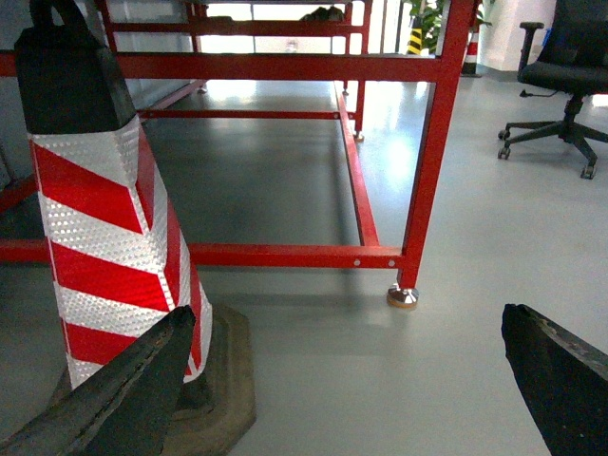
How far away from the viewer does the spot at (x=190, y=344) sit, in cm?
I'd estimate 9.9 centimeters.
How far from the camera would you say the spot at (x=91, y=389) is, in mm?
About 67 millimeters from the camera.
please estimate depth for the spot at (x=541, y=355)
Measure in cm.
About 8.5 centimeters from the camera.
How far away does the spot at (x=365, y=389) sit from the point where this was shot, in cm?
Roughly 75.5 centimeters from the viewpoint.
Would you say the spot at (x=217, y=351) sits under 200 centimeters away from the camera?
yes
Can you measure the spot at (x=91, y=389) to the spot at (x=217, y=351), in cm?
About 75.3 centimeters, straight-line.
